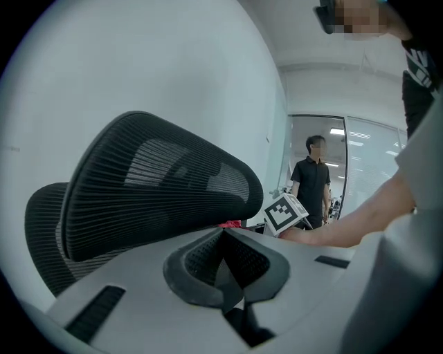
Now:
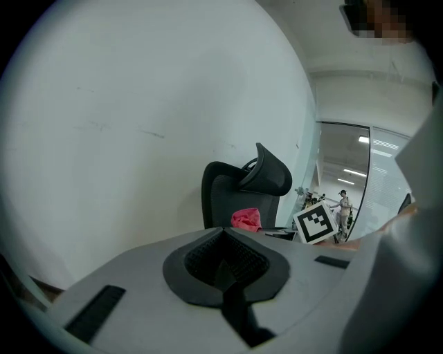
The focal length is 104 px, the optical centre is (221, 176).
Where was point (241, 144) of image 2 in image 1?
hidden
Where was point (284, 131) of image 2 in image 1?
[248, 118]
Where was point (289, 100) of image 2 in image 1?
[253, 81]
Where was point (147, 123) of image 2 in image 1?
out of view
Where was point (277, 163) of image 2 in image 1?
[231, 164]
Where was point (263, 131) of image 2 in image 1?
[208, 112]
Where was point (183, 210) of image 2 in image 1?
out of view
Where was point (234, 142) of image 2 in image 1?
hidden
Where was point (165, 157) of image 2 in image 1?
out of view
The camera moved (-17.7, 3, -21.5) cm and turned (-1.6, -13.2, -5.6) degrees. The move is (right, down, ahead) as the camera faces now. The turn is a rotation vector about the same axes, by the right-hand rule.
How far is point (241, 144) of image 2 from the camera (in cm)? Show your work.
Match in image 1: hidden, so can't triangulate
Estimated depth ≈ 44.2 cm
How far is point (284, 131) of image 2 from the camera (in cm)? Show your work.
Match in image 1: (248, 118)
Lens distortion: too large to triangulate
Estimated depth ≈ 65.6 cm
